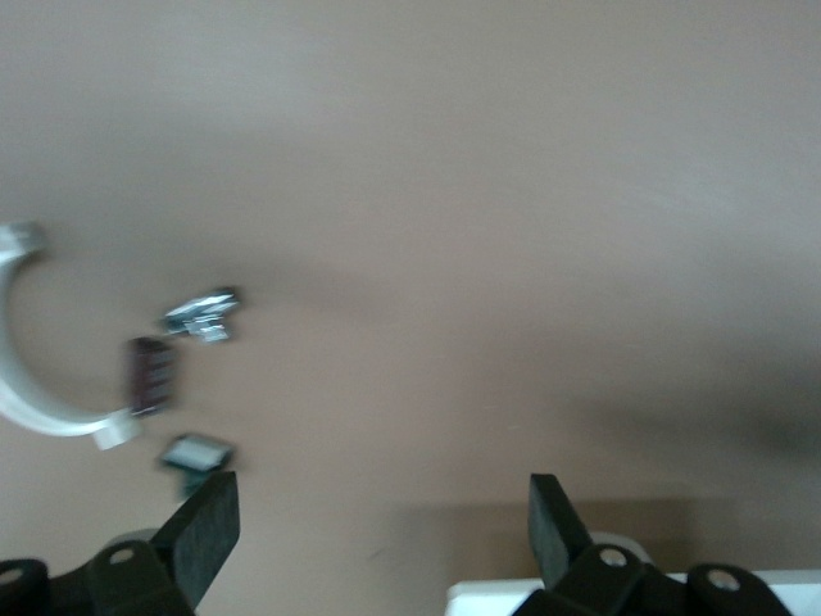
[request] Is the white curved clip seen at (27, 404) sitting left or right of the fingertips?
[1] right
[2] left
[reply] 2
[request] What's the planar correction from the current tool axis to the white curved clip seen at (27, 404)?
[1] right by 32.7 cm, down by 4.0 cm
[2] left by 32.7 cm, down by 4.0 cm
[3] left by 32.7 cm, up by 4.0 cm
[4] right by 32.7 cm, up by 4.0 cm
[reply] 2
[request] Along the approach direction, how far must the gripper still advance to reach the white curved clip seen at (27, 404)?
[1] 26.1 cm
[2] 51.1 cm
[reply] 1
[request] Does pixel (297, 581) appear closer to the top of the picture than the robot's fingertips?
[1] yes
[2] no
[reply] 2
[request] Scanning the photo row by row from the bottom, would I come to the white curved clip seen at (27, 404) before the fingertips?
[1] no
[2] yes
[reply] 1
